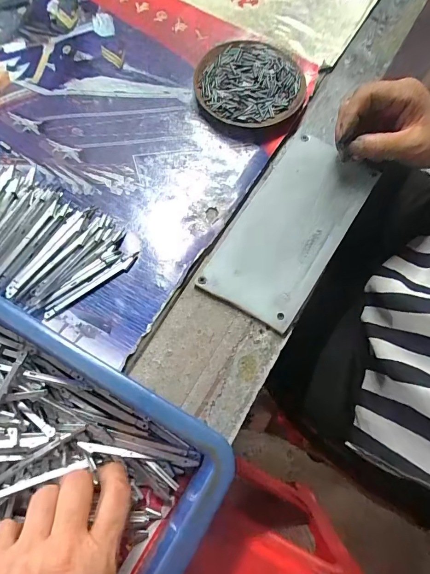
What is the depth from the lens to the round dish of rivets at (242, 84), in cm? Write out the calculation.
Opposite edges: (193, 84), (306, 84)
Physical size across the view ≈ 12.7 cm
Apparent size = 306 − 193 = 113 px
Focal length ≈ 360 px
Distance = focal length × physical size ÷ apparent size = 360 × 12.7 ÷ 113 = 40.5 cm
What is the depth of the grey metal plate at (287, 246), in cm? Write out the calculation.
Opposite edges: (335, 148), (235, 306)
Physical size across the view ≈ 18.1 cm
Apparent size = √((335 − 235)² + (306 − 148)²) = 187 px
Distance = focal length × physical size ÷ apparent size = 360 × 18.1 ÷ 187 = 34.8 cm
